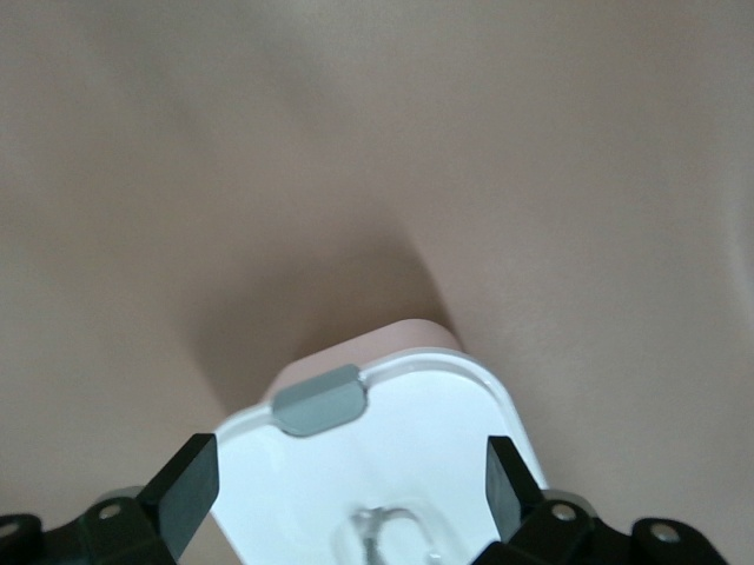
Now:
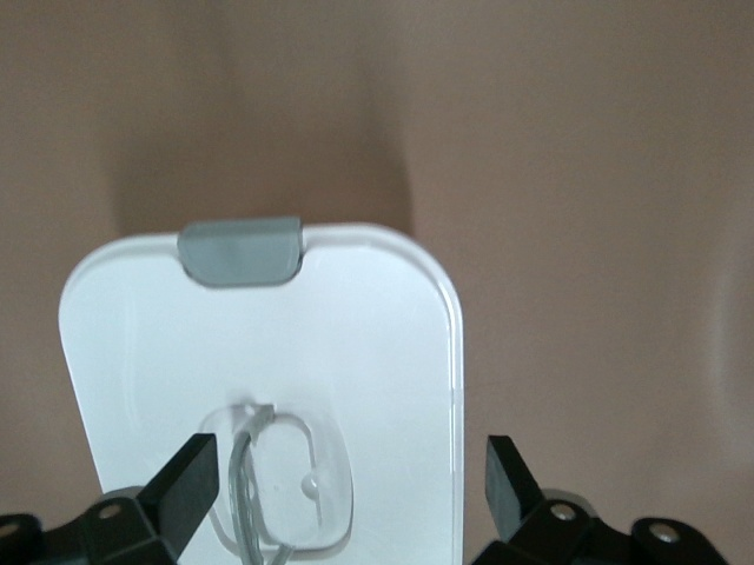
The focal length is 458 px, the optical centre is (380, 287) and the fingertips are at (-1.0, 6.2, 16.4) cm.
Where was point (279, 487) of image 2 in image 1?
out of view
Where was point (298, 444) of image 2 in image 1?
[412, 529]
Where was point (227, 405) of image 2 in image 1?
[347, 517]
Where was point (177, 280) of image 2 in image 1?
[280, 440]
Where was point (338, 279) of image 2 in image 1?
[399, 400]
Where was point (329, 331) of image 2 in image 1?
[406, 440]
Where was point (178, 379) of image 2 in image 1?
[304, 510]
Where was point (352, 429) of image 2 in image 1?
[451, 504]
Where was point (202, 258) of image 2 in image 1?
[293, 419]
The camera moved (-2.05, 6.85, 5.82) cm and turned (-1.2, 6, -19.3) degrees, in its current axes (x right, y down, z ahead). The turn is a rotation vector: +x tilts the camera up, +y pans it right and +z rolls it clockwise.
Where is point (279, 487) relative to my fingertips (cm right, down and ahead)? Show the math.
Same point in image 1: out of view, so can't triangulate
Depth by eye ≈ 29.2 cm
Right of the camera ≈ -6.5 cm
Down from the camera ≈ 12.9 cm
From the fingertips = (right, down, depth) - fingertips = (-6.5, 12.9, 29.2) - (-1.0, 6.2, 16.4) = (-5.5, 6.7, 12.8) cm
Would the fingertips close on that exact spot? no
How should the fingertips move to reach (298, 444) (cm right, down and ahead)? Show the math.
Same point in image 1: (412, 529)
Lens distortion: small
Corrected for the turn = (412, 529) rotated by (1.2, -6, 19.3) degrees = (285, 508)
Parallax in y = 508 - 444 = 64 px
Pixels from centre = 508 - 287 = 221 px
Depth = (focal length * move down - pixels from centre * move ahead) / parallax = (458 * 6.85 - 221 * 5.82) / 64 = (3137.3 - 1286.22) / 64 = 1851.08 / 64 = 28.9 cm
Right of the camera = (x - centre x) * depth / focal length = (298 - 380) * 28.9 / 458 = -5.2 cm
Down from the camera = (y - centre y) * depth / focal length = (444 - 287) * 28.9 / 458 = 9.9 cm
From the fingertips = (right, down, depth) - fingertips = (-5.2, 9.9, 28.9) - (-1.0, 6.2, 16.4) = (-4.2, 3.7, 12.5) cm
Would the fingertips close on that exact spot? no
